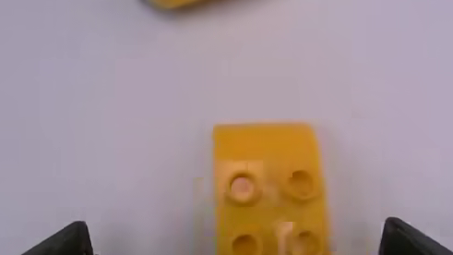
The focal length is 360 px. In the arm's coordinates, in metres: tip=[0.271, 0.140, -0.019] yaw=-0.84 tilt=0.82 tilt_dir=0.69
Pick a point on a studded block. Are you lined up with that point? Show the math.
Studded block: at (273, 214)
Going straight down, the gripper lands at: (237, 240)
Error right in the picture ~ 0.010 m
Error up in the picture ~ 0.006 m
Picture right, in the arm's axes = (cos(yaw), sin(yaw)) = (cos(-0.84), sin(-0.84)) = (0.667, -0.745)
Picture up, in the arm's axes = (-sin(yaw), cos(yaw)) = (0.745, 0.667)
Move = error right * picture right + error up * picture up = 0.010 * (0.667, -0.745) + 0.006 * (0.745, 0.667) = (0.011, -0.003) m
Goal = tip + move = (0.271, 0.140) + (0.011, -0.003) = (0.282, 0.137) m
Length of the move = sqrt(0.011**2 + (-0.003)**2) = 0.011 m
Lined up (within 0.02 m)? 0.011 < 0.02, so yes
